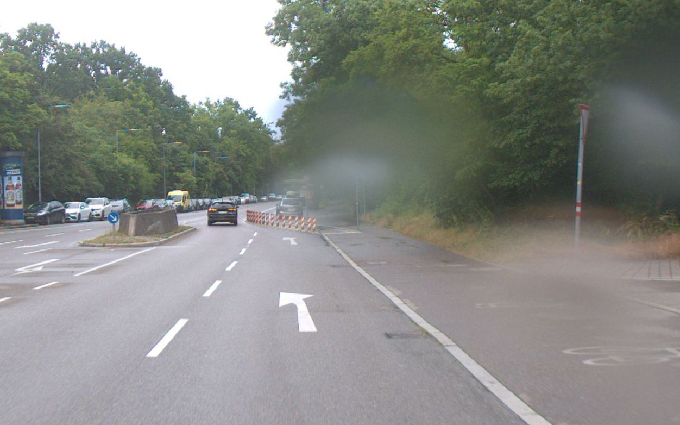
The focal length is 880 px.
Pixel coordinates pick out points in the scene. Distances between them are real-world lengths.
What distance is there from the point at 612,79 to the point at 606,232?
14.3 ft

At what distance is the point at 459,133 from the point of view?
29675 mm

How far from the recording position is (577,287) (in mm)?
15219

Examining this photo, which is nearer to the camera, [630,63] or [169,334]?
[169,334]

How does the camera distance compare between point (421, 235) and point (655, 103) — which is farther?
point (421, 235)

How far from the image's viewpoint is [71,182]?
73104mm

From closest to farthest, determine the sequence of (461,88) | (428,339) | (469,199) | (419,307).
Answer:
(428,339) < (419,307) < (461,88) < (469,199)

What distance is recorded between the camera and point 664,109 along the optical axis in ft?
68.6

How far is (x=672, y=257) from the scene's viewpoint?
66.8ft

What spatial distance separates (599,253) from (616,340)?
1204 centimetres

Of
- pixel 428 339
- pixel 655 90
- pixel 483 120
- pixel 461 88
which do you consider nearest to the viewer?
pixel 428 339

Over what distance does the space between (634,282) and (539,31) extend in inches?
378

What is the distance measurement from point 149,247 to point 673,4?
59.9ft

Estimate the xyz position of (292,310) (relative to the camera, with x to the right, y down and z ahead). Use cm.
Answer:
(-71, 140, 1316)

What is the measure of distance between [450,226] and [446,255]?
818cm

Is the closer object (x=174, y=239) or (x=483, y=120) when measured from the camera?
(x=483, y=120)

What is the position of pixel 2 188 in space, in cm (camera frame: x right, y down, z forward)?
(-1984, -135, 5046)

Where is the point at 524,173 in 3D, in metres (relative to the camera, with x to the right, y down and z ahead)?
(5.08, -1.03, 24.61)

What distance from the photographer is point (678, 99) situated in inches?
817

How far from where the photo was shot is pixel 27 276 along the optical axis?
1895 cm

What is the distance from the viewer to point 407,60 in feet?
88.0

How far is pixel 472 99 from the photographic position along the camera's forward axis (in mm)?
27024

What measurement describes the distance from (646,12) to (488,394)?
48.9 feet
